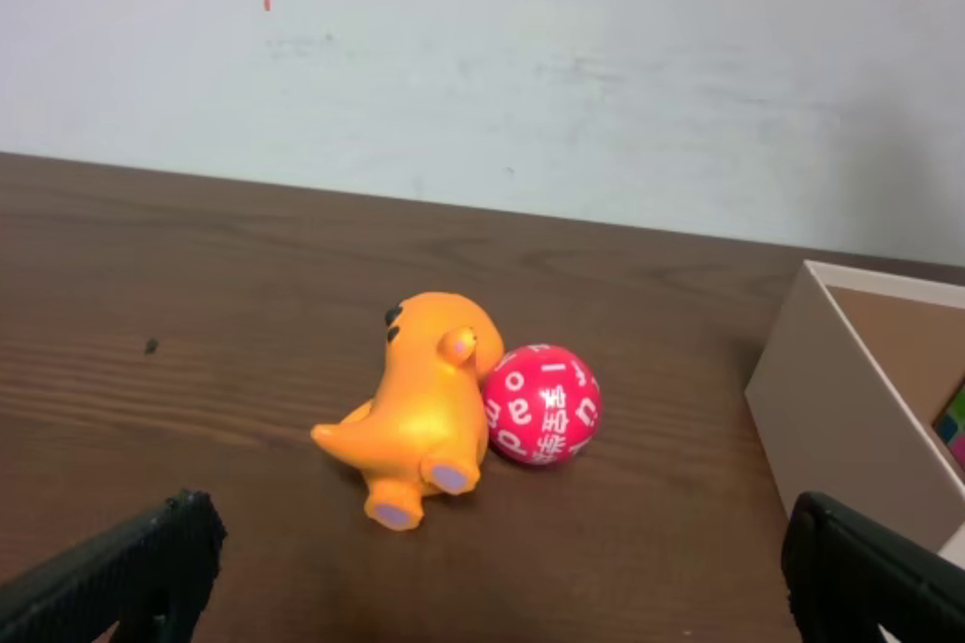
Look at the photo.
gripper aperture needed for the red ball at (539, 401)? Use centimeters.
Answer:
Just about 5.6 cm.
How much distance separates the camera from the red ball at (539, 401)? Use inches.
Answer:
The depth is 11.5 in.
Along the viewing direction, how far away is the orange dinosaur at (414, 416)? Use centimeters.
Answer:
Close to 25.8 cm.
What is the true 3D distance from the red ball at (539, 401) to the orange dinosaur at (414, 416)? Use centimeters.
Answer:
Around 6.6 cm, point to point.
